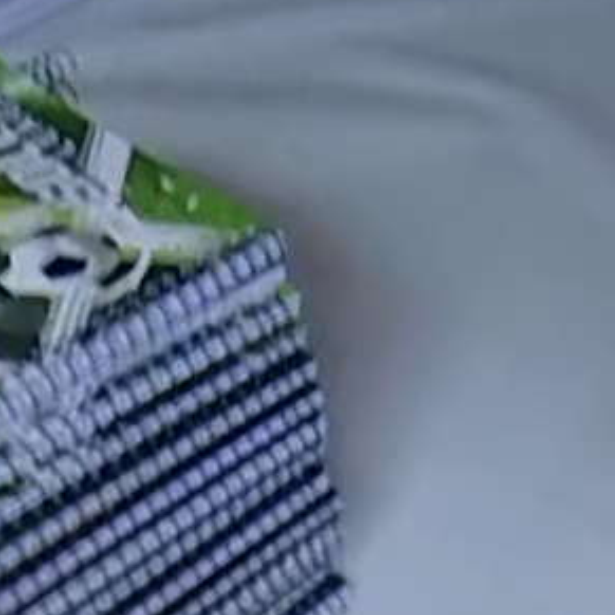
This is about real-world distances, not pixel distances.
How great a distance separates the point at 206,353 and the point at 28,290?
53 millimetres

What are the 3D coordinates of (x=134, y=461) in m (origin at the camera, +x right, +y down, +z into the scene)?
(-0.047, 0.042, 0.361)

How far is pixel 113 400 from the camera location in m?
0.353

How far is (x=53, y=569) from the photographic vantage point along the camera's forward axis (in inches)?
13.83

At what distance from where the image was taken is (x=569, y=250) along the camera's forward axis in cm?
63.9

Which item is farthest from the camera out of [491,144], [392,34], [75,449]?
[392,34]

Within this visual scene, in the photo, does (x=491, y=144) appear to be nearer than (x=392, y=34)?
Yes

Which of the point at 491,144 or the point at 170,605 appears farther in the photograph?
the point at 491,144

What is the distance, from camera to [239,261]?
1.228ft

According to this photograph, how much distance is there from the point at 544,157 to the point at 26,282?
1.125ft

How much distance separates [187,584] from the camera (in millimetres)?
390

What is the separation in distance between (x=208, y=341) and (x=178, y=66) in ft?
1.487

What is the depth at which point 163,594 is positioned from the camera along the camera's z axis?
38.5cm

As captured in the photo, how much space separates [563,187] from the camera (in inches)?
24.85

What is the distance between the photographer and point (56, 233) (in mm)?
390

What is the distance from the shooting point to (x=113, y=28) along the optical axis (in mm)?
804

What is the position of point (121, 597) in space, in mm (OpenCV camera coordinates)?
(-53, 82, 374)

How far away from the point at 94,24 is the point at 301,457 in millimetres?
463

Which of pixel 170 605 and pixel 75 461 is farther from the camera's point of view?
pixel 170 605

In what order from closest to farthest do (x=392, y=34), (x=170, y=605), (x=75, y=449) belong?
(x=75, y=449) → (x=170, y=605) → (x=392, y=34)

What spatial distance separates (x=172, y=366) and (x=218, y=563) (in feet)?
0.232

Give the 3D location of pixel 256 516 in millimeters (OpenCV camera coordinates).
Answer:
(-15, 64, 403)

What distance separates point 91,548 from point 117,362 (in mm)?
51
